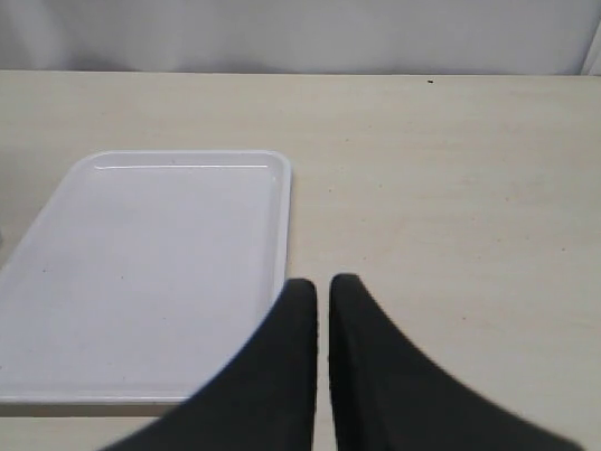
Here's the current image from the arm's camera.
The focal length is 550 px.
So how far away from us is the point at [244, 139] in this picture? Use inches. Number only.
21.9
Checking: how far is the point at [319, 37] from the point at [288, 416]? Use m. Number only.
0.652
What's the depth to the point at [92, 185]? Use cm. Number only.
49.2
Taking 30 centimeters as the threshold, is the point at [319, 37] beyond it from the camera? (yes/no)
yes
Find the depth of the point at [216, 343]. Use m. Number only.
0.354
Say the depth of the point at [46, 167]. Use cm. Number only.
52.5
